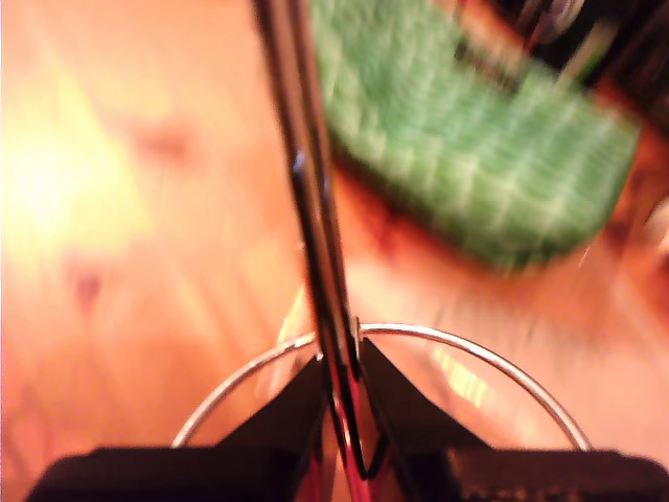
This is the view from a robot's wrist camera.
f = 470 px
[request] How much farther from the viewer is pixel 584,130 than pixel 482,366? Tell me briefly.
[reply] The additional distance from the camera to pixel 584,130, beyond pixel 482,366, is 5.1 cm.
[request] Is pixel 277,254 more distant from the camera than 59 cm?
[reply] No.
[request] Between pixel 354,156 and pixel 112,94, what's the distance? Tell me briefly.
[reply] The real-world distance between pixel 354,156 and pixel 112,94 is approximately 14.4 cm.
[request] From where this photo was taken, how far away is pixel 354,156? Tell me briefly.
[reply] Looking through the camera, pixel 354,156 is about 25.1 cm away.
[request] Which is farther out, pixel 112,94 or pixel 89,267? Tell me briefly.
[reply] Between pixel 89,267 and pixel 112,94, the one that lies farther from the camera is pixel 112,94.
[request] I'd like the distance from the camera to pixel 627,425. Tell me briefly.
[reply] Looking through the camera, pixel 627,425 is about 23.8 cm away.
